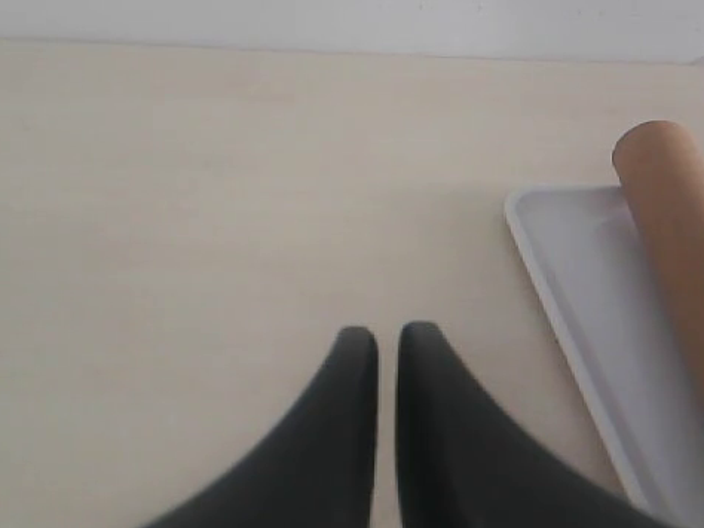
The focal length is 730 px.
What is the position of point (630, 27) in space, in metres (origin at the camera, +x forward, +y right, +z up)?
(0.655, 0.257, 0.218)

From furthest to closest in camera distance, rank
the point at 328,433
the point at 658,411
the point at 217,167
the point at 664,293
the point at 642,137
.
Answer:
the point at 217,167, the point at 642,137, the point at 664,293, the point at 658,411, the point at 328,433

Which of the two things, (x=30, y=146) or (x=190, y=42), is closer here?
(x=30, y=146)

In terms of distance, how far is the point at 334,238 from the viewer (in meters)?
0.439

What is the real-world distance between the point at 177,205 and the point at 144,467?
0.190 m

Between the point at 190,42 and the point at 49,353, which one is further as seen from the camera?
the point at 190,42

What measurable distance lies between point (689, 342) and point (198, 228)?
276 mm

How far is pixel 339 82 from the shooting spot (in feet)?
2.009

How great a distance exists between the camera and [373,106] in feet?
1.903

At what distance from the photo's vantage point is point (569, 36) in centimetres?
65.9

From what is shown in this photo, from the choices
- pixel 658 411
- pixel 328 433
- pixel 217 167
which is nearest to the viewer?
pixel 328 433

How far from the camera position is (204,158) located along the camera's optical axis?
1.655 ft

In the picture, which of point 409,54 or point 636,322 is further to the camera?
point 409,54

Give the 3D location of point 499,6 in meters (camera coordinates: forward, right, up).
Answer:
(0.638, 0.132, 0.230)

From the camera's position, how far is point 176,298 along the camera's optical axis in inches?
15.42

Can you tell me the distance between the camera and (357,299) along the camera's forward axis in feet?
1.298

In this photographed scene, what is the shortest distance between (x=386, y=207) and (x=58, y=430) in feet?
0.753

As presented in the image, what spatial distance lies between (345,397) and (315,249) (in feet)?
1.113

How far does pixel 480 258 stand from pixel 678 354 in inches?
4.64

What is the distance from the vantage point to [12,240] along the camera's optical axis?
1.396 ft

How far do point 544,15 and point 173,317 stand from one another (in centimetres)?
45.1

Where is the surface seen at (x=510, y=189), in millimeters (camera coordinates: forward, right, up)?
(491, 108, 50)

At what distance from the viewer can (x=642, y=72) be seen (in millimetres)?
662
